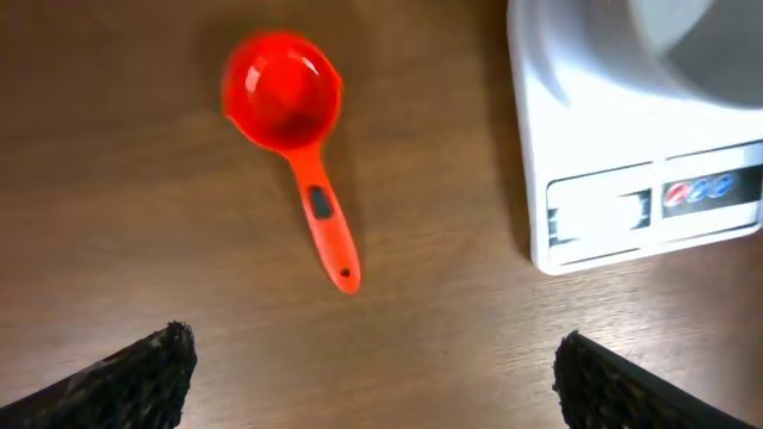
Distance from the claw tips to the white scale at column 639, row 85 is estimated at 187 mm.
Distance from the claw tips to the red-orange measuring scoop at column 281, row 84 is estimated at 173 mm.
